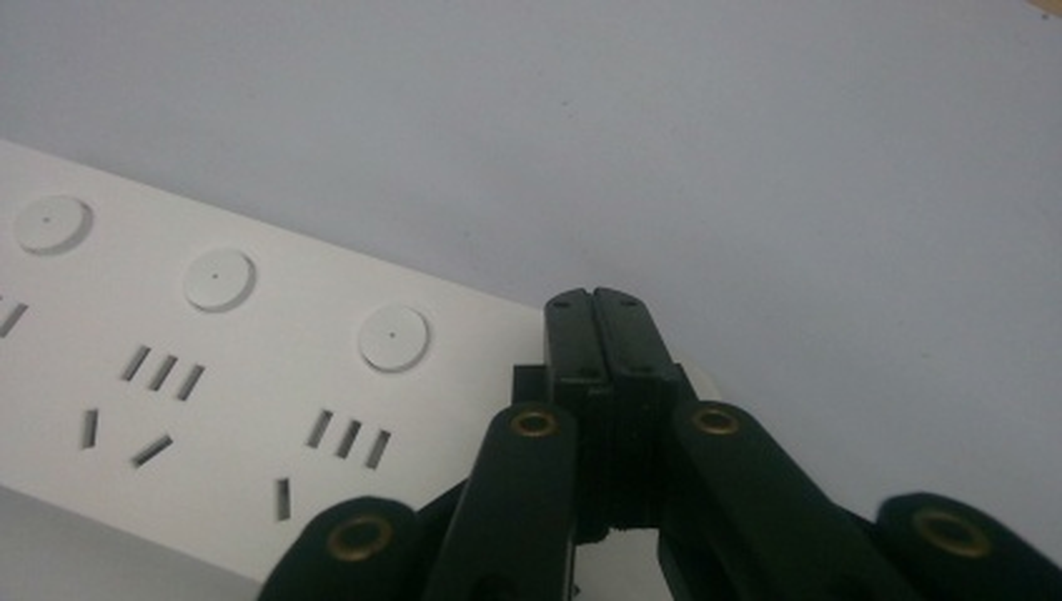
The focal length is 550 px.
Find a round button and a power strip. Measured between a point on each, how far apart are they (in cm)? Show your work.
Round button: pixel (53, 221), depth ≈ 12.1 cm
Power strip: pixel (251, 376), depth ≈ 11.0 cm
Gap across the image ≈ 6.0 cm
Depth gap = 12.1 − 11.0 = 1.1 cm
Total distance = √(gap across the image² + depth gap²) = √(6.0² + 1.1²) = 6.1 cm
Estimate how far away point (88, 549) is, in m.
0.12
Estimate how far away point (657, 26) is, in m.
0.20
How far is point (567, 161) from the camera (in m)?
0.17
